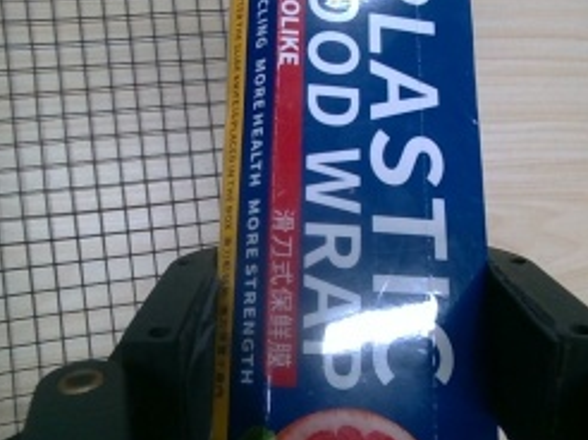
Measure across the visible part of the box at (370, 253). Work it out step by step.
Physical span ≈ 4.7 cm
Edge pixels: (221, 253), (484, 253)
Span in pixels = 484 - 221 = 263 px
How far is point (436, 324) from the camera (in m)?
0.09
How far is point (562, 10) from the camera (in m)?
0.33
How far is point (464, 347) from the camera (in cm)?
8.8
